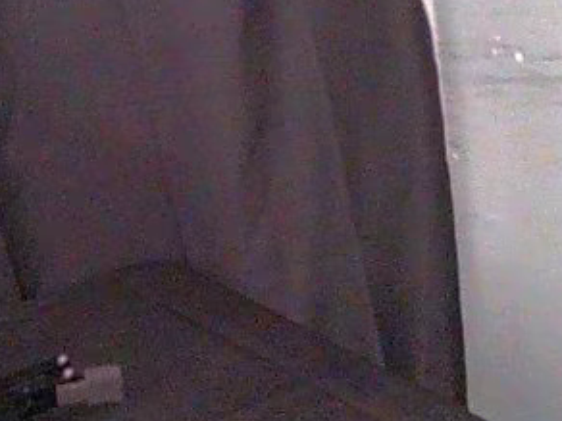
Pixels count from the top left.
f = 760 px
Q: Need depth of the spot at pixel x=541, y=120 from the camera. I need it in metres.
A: About 0.785 m.
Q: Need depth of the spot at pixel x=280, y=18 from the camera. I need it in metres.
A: About 0.818 m.
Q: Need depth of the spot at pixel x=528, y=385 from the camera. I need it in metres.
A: About 0.907 m.
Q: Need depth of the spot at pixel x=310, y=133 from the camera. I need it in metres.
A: About 0.866 m.
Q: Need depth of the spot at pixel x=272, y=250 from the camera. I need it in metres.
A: About 0.900 m.
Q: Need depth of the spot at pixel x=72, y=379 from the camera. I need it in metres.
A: About 0.388 m.
